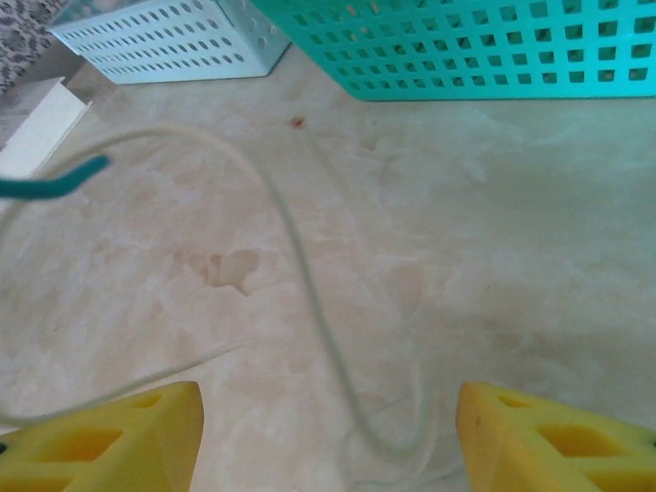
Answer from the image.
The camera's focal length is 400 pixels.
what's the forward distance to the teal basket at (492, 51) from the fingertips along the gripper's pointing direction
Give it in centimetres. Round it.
12 cm
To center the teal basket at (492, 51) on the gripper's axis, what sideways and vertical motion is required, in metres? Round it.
0.07 m to the right, 0.07 m up
